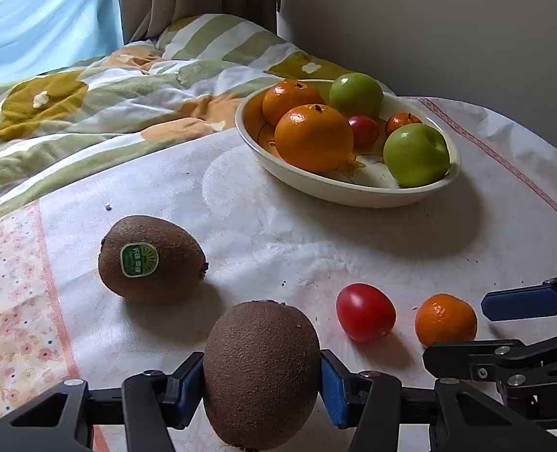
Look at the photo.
<question>Estimate the camera's range to the fuzzy brown oval kiwi located at (262, 375).</question>
<answer>4.6 inches.</answer>
<question>How do point (383, 429) and point (276, 401) compare, which is closer to the camera?</question>
<answer>Point (383, 429).</answer>
<question>Work out which of point (12, 171) and the mandarin located at (446, 318) is closer to the camera.</question>
<answer>The mandarin located at (446, 318).</answer>
<question>Which is farther from the spot the photo was taken from, point (118, 90) or the green sticker located at (151, 259)?</question>
<answer>Point (118, 90).</answer>
<question>Point (222, 119) or point (362, 116), farther from camera?</question>
<answer>Point (222, 119).</answer>
